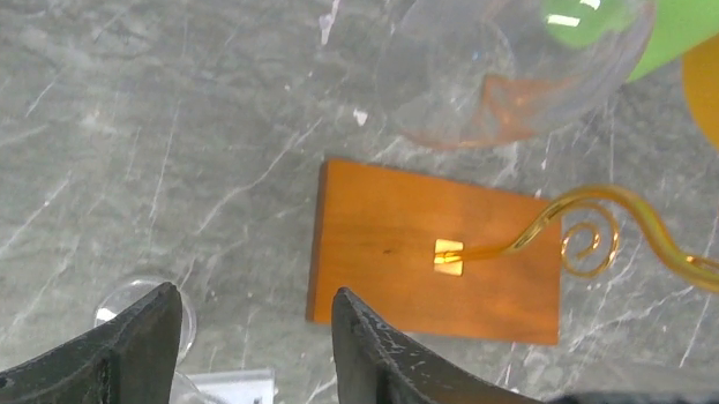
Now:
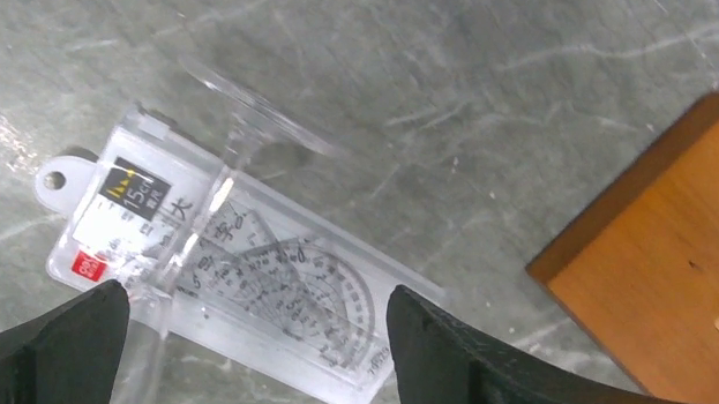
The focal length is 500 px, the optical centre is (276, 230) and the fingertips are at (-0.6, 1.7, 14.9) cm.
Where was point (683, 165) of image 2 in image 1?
[331, 211]
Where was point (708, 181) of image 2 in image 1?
[355, 208]
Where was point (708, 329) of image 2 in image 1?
[433, 276]
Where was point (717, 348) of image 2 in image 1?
[451, 282]
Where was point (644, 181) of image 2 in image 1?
[320, 231]
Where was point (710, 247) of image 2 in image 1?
[388, 236]
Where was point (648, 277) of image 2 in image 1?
[369, 277]
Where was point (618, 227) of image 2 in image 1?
[325, 264]
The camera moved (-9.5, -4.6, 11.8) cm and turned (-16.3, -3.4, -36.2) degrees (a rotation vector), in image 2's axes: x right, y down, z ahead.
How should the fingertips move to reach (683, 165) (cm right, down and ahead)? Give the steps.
In image 1: (331, 211)
Lens distortion: small
Corrected for the turn = (331, 211) rotated by (16.3, 3.4, 36.2) degrees = (408, 121)
Parallax in x = 408 - 683 = -275 px
Pixels from centre = 408 - 276 = 132 px
Depth = (focal length * move right - pixels from centre * move ahead) / parallax = (500 * (-9.5) - 132 * 11.8) / (-275) = (-4750 - 1557.6) / (-275) = -6307.6 / (-275) = 22.9 cm
Right of the camera ~ 18.9 cm
Down from the camera ~ -3.0 cm
From the fingertips = (right, down, depth) - fingertips = (18.9, -3.0, 22.9) - (-0.6, 1.7, 14.9) = (19.5, -4.7, 8.0) cm
If I closed now, would that point be between the fingertips? no
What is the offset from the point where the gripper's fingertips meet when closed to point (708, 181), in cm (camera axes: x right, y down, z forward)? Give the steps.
In image 1: (355, 208)
Lens distortion: small
Corrected for the turn = (355, 208) rotated by (16.3, 3.4, 36.2) degrees = (430, 133)
Parallax in x = 430 - 708 = -278 px
Pixels from centre = 430 - 276 = 154 px
Depth = (focal length * move right - pixels from centre * move ahead) / parallax = (500 * (-9.5) - 154 * 11.8) / (-278) = (-4750 - 1817.2) / (-278) = -6567.2 / (-278) = 23.6 cm
Right of the camera ~ 20.7 cm
Down from the camera ~ -2.3 cm
From the fingertips = (right, down, depth) - fingertips = (20.7, -2.3, 23.6) - (-0.6, 1.7, 14.9) = (21.3, -4.0, 8.7) cm
If I closed now, would that point be between the fingertips? no
